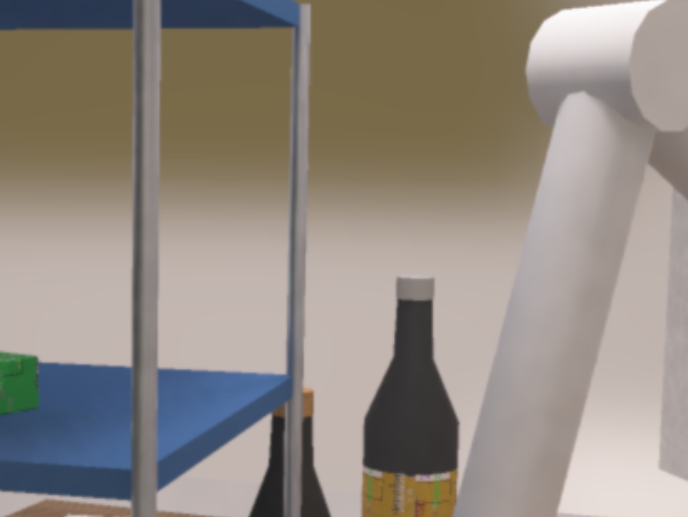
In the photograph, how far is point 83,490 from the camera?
0.64 metres

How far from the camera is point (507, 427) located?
33.50 inches

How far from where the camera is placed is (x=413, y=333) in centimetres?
114.0

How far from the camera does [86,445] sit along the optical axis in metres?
0.69

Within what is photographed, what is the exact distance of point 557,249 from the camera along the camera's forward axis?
86.2 cm

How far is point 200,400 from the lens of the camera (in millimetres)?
832

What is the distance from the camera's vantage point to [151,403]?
63.0 centimetres

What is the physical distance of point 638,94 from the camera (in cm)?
85.3
